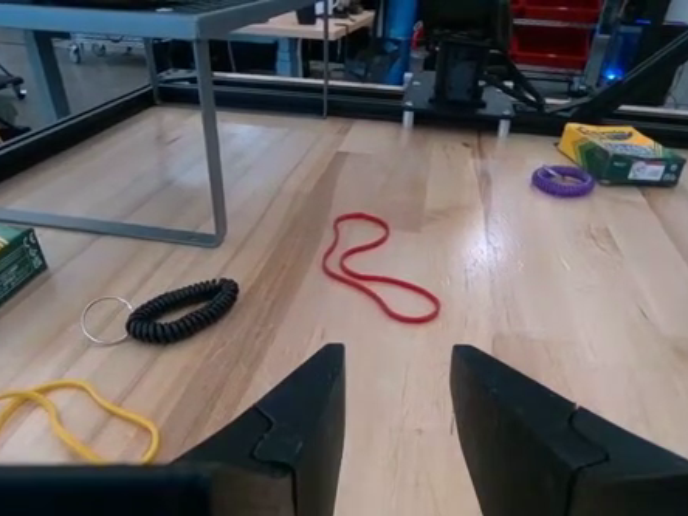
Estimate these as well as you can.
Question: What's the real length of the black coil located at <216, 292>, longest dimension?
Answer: around 5.8 centimeters

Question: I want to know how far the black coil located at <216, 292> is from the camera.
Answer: around 27.7 centimeters

